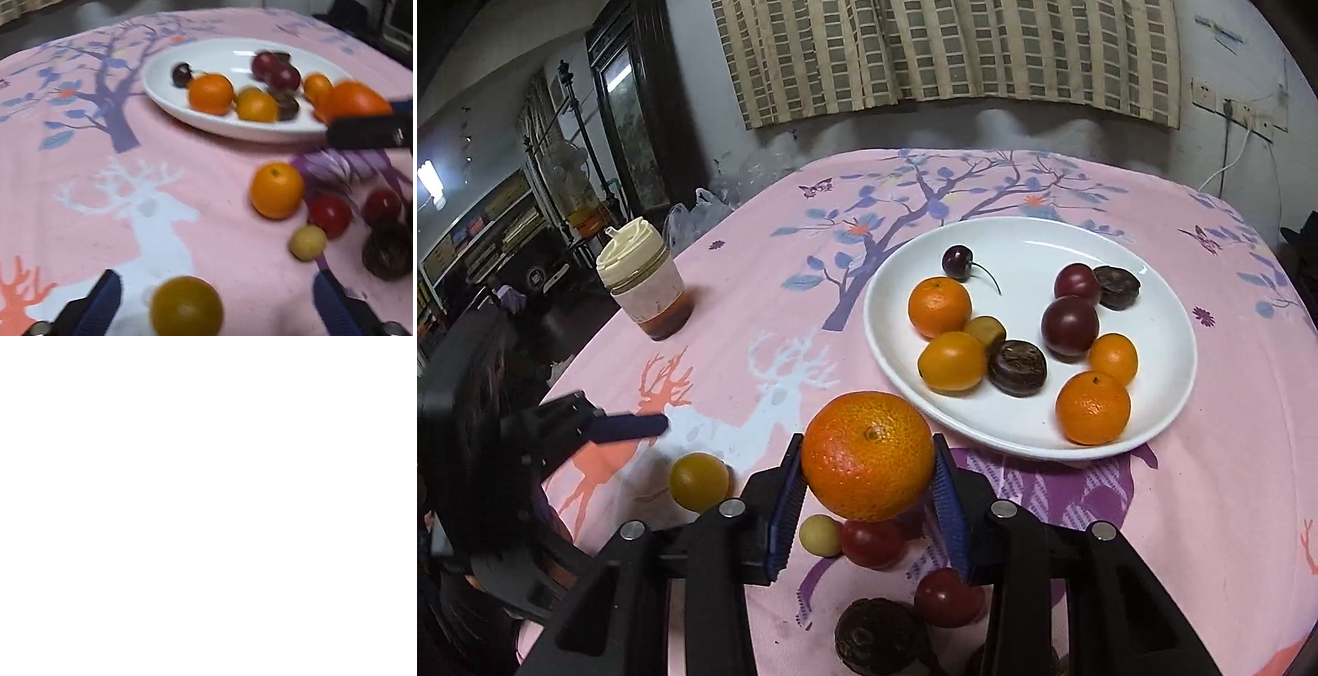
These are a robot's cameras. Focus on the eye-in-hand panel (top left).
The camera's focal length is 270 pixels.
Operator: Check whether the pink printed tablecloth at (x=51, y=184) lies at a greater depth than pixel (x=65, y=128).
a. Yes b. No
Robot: b. No
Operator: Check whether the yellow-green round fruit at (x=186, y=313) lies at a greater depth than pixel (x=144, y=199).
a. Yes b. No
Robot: b. No
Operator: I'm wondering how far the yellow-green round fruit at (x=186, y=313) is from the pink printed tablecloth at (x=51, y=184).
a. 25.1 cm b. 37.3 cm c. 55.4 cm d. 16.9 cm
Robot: d. 16.9 cm
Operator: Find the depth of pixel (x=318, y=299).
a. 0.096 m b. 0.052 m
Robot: a. 0.096 m
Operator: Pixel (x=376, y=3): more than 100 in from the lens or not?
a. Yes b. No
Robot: b. No
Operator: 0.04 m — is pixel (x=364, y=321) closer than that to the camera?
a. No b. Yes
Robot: a. No
